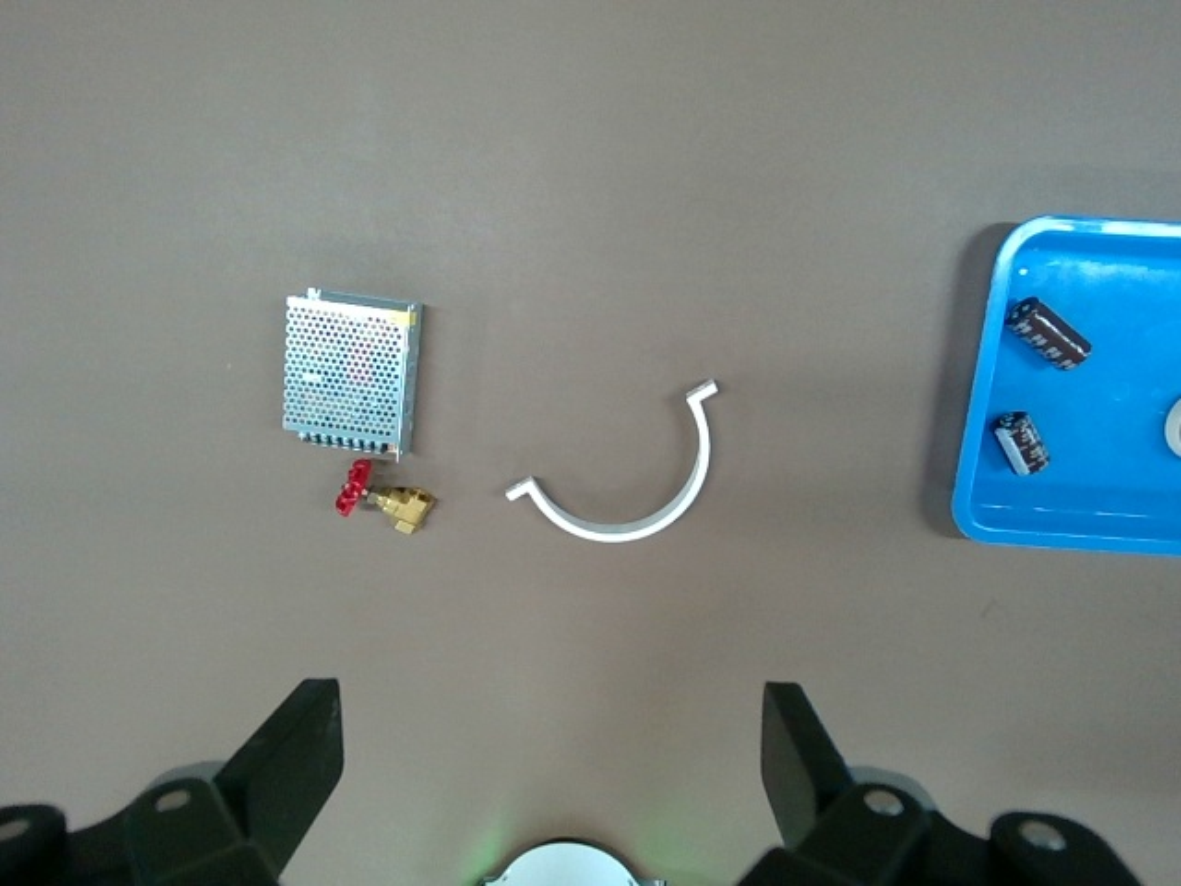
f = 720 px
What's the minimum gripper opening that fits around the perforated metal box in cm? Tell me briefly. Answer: Just about 10.5 cm.
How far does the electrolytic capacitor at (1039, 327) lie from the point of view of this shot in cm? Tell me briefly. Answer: Looks like 55.5 cm.
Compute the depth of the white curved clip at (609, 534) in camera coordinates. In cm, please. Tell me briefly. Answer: The depth is 61.6 cm.
